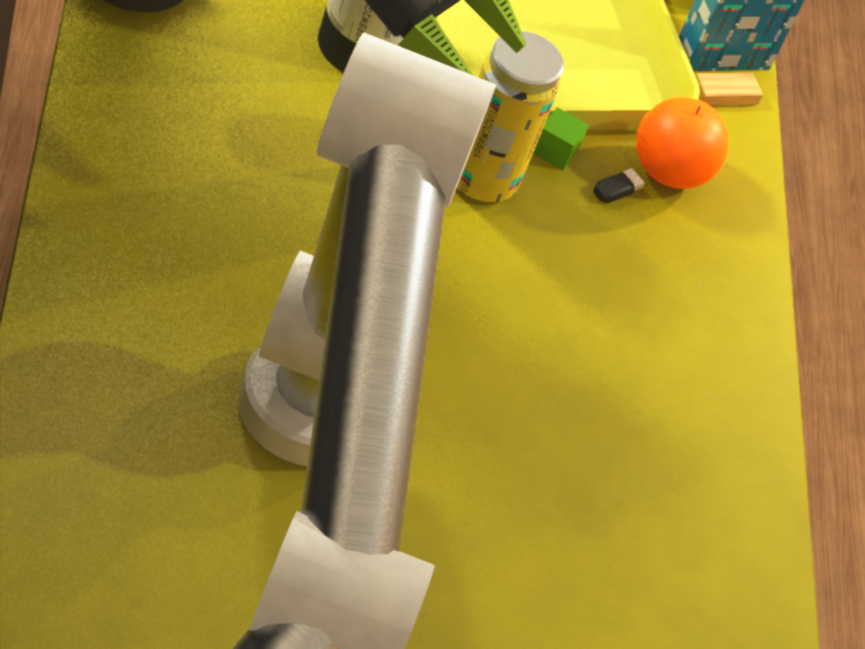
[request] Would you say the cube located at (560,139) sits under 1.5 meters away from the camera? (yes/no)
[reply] No
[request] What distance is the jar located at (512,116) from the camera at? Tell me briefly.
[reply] Estimated at 1.99 meters.
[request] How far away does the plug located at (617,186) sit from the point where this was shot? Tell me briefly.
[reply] Roughly 2.12 meters from the viewpoint.
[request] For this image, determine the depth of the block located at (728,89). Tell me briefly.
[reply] About 2.23 meters from the camera.
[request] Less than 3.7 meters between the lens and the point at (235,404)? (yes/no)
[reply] Yes
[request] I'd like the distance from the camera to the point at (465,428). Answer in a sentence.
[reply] The camera is 1.92 meters from the point at (465,428).
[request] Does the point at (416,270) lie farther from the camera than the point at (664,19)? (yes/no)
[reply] No
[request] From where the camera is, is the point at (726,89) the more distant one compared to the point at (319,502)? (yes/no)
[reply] Yes
